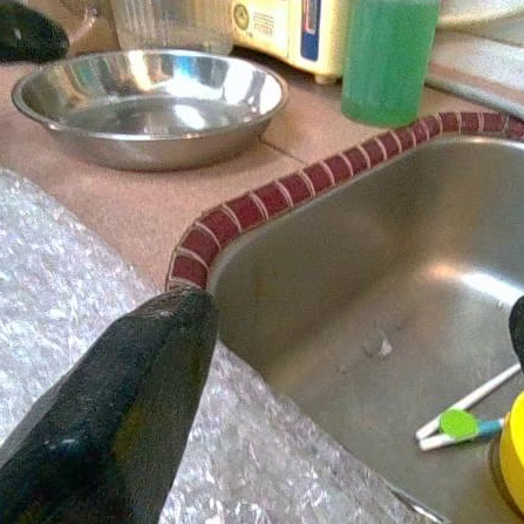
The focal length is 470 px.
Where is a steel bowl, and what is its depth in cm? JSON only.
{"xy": [154, 108], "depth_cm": 34.0}
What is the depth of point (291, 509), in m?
0.108
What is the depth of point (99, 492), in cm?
5.7
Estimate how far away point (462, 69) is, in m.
0.458
